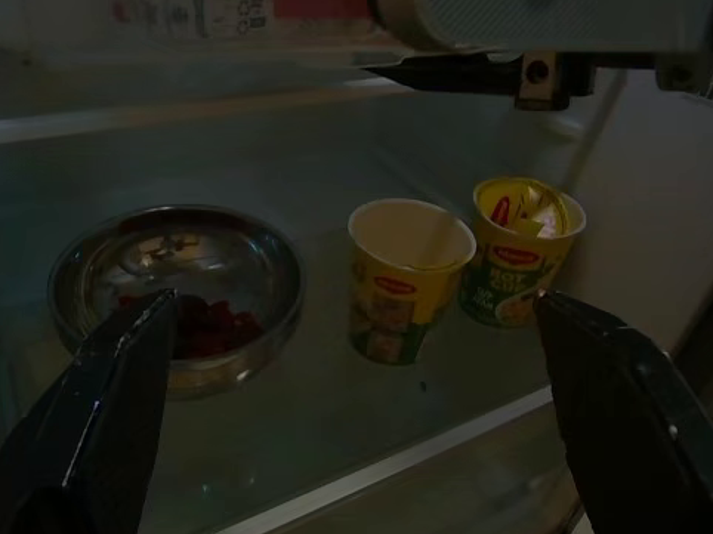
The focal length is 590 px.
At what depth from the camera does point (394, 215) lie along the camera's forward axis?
434mm

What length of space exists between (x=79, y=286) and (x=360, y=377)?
0.20 m

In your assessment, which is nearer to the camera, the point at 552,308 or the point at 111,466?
the point at 111,466

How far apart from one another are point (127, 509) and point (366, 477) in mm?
288

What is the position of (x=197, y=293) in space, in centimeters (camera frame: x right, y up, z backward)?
(-11.3, -1.9, -41.5)

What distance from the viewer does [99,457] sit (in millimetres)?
69

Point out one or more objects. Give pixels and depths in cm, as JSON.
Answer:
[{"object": "foil lid", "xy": [521, 209], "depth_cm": 46.9}, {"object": "open yellow noodle cup", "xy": [409, 274], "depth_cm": 37.7}]

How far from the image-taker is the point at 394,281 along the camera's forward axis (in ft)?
1.26

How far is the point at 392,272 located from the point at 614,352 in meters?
0.30

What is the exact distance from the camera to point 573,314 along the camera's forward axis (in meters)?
0.10

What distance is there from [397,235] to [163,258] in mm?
170

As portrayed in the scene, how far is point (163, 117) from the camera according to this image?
0.27 meters

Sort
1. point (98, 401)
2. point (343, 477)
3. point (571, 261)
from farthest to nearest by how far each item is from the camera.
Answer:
point (571, 261) > point (343, 477) > point (98, 401)

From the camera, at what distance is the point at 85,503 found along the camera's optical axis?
6.5cm

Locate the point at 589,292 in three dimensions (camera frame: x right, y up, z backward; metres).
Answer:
(0.185, -0.020, -0.480)

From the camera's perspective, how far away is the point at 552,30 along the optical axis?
0.09 m

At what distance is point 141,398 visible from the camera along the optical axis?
0.09 metres

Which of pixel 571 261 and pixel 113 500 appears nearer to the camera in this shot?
pixel 113 500
